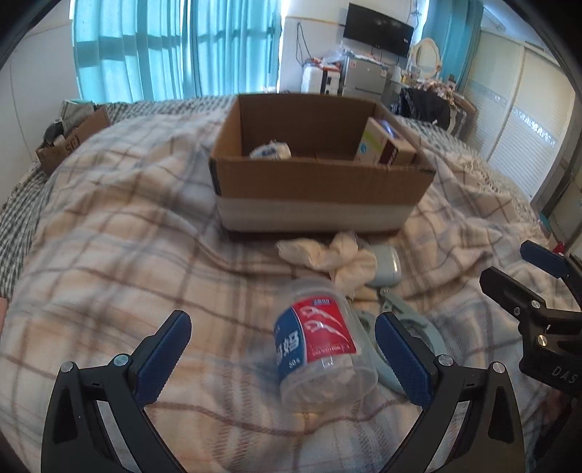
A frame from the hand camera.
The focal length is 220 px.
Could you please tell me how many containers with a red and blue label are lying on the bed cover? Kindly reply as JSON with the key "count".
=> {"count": 1}
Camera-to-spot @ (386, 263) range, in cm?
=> 22.3 cm.
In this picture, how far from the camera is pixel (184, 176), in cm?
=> 24.5 cm.
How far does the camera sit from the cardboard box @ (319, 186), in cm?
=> 18.4 cm.
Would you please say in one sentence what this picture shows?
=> The picture shows a container with a red and blue label, a beige piece of fabric and an open brown box on a rumpled cloth, with black gripper parts in the foreground.
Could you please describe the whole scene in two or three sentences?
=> An open brown box sits on a crumpled, pale striped cover, with a labelled container, a beige piece of fabric and a few other small items in front of it. Black gripper parts reach in from the lower edge and the right side. Behind, there are light blue curtains by a window and some cluttered household items.
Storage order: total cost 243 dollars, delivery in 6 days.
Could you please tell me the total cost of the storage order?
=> The total cost of the storage order is 243 dollars.
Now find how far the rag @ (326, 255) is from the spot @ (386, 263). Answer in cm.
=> 7.8 cm.
